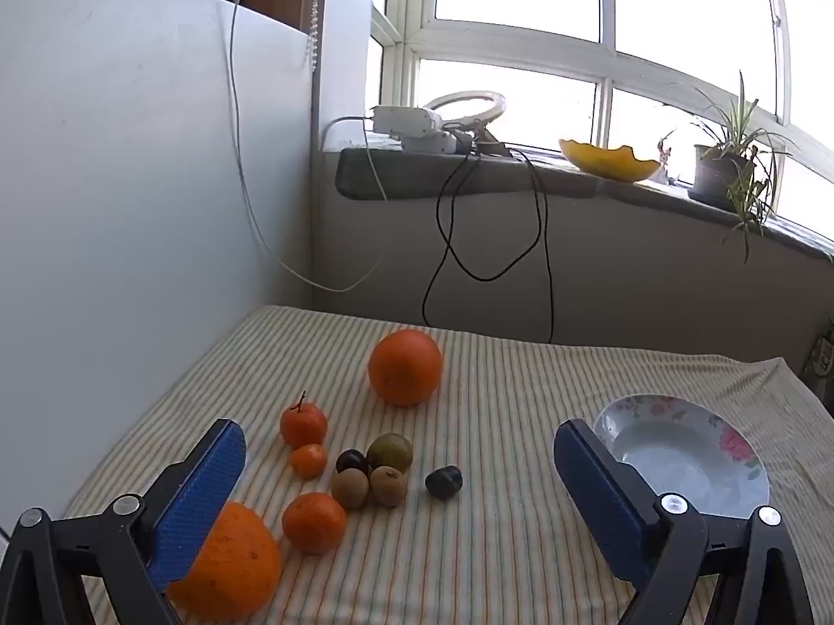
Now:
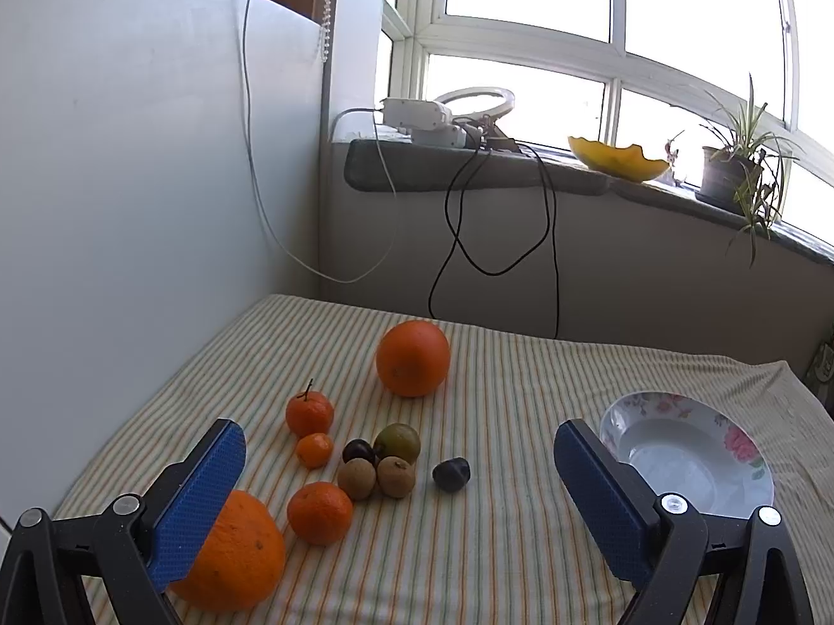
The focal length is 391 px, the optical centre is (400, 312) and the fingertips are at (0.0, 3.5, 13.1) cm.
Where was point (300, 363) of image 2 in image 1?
[294, 374]
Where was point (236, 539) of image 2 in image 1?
[231, 550]
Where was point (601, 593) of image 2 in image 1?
[594, 597]
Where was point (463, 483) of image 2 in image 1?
[455, 491]
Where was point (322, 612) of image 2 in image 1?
[317, 619]
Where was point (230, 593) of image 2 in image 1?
[226, 602]
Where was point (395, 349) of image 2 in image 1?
[387, 358]
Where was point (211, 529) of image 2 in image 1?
[210, 532]
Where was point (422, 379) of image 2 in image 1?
[415, 388]
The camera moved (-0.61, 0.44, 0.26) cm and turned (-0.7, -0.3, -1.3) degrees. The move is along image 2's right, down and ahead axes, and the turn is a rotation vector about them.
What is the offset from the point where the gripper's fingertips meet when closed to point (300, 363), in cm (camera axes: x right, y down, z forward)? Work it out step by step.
Same point in image 1: (294, 374)
Lens distortion: small
With the camera's turn undone = (294, 374) rotated by (0.7, 0.3, 1.3) degrees = (295, 367)
Shift in x = 295 - 300 = -5 px, too small to triangulate
Depth by eye ≈ 37.2 cm
Right of the camera ≈ -9.8 cm
Down from the camera ≈ 5.0 cm
Offset = (right, down, depth) - fingertips = (-9.8, 5.0, 37.2) - (0.0, 3.5, 13.1) = (-9.8, 1.5, 24.1) cm
Is that point where the fingertips would close? no
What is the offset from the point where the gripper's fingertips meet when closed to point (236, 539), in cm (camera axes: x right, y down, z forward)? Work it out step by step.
Same point in image 1: (231, 550)
Lens distortion: too large to triangulate
Depth by eye ≈ 15.2 cm
Right of the camera ≈ -7.8 cm
Down from the camera ≈ 10.9 cm
Offset = (right, down, depth) - fingertips = (-7.8, 10.9, 15.2) - (0.0, 3.5, 13.1) = (-7.8, 7.4, 2.1) cm
Is that point where the fingertips would close? no
